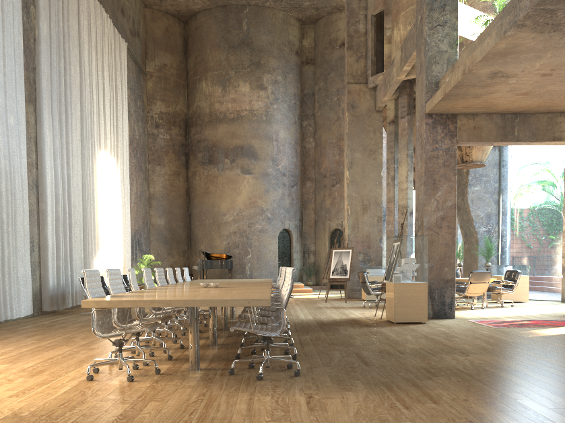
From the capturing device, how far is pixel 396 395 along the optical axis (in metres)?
4.53

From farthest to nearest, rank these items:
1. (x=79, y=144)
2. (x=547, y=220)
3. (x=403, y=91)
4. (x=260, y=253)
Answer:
(x=547, y=220) > (x=260, y=253) > (x=403, y=91) > (x=79, y=144)

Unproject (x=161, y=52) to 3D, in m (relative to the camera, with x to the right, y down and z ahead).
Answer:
(-5.02, -6.47, 25.84)

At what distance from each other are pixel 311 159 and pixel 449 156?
15695 millimetres

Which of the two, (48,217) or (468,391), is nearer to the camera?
(468,391)

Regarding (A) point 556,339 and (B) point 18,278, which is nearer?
(A) point 556,339

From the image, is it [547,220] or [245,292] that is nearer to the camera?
[245,292]

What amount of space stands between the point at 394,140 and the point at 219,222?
8.64 m

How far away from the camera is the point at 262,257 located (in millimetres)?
24646

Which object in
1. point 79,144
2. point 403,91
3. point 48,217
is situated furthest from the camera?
point 403,91

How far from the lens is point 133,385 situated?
16.4 ft

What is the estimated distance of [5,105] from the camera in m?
11.5

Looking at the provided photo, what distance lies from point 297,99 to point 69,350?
20636 millimetres

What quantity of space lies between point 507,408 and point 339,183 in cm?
2150

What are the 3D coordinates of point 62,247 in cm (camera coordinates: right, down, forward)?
(-514, 84, 1391)

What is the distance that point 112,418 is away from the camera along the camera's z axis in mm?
3892

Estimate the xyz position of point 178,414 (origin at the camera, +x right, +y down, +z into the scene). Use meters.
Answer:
(-0.73, 1.42, 3.99)

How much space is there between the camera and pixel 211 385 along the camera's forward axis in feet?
16.4

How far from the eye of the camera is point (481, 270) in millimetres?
17671

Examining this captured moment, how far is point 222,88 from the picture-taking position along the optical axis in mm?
25280

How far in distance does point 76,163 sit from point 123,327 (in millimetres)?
10132

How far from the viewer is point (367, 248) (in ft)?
59.6

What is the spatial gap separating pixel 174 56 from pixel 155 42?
1.02 metres
